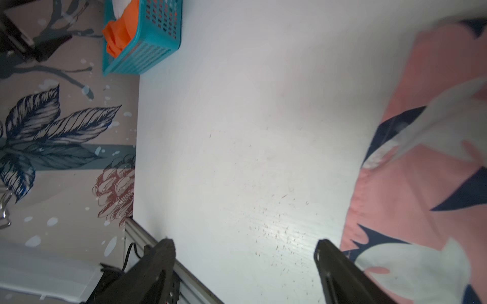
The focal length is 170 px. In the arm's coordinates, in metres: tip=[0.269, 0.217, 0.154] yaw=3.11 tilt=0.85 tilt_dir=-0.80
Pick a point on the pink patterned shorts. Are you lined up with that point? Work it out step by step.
Pink patterned shorts: at (422, 184)
Spot straight below the gripper: (321, 204)
Gap right in the image: about 0.087 m
Gap up in the image: about 0.030 m
Image right, in the arm's axes = (cos(yaw), sin(yaw)) = (cos(3.11), sin(3.11)) = (-1.000, 0.032)
Image up, in the arm's axes = (-sin(yaw), cos(yaw)) = (-0.032, -1.000)
Move = gap right * image right + gap up * image up = 0.087 * (-1.000, 0.032) + 0.030 * (-0.032, -1.000) = (-0.088, -0.027) m
Target = tip + move = (0.269, 0.217) + (-0.088, -0.027) = (0.181, 0.190) m
Distance to move = sqrt((-0.088)^2 + (-0.027)^2) = 0.092 m
Lined up (within 0.02 m)? 0.092 >= 0.02, so no
